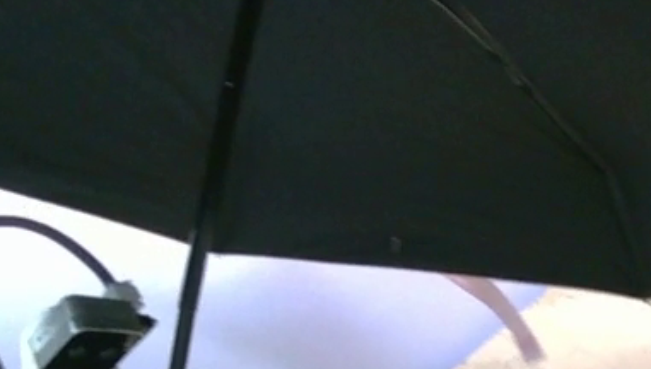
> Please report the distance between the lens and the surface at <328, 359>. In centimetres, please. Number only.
89.7
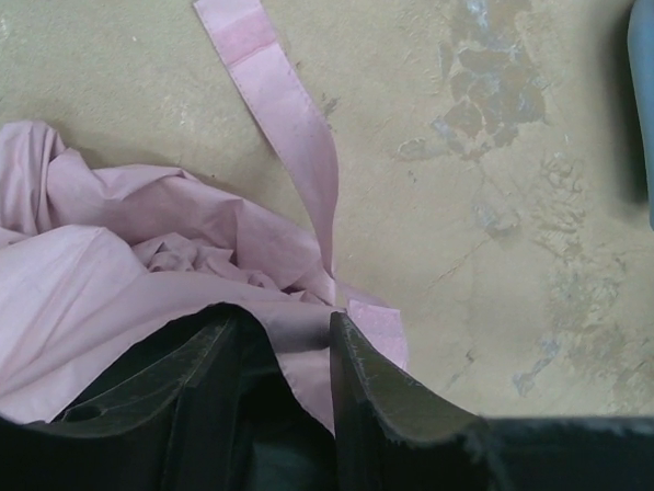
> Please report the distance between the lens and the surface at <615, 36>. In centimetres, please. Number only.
32.7
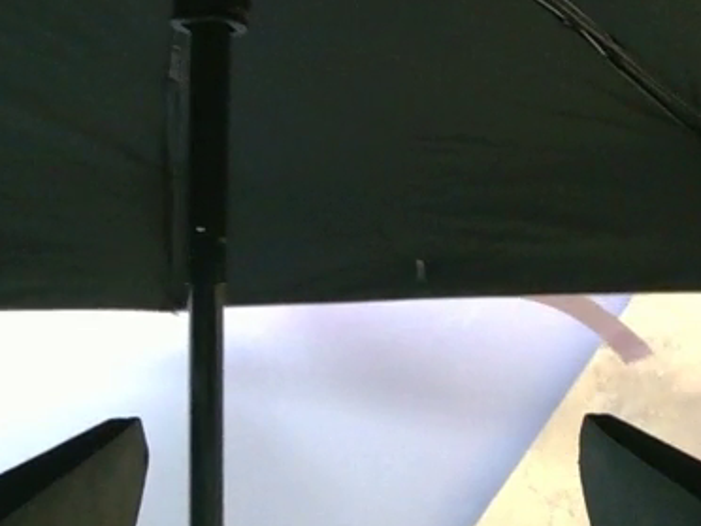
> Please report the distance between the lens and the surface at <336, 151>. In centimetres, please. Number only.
48.7
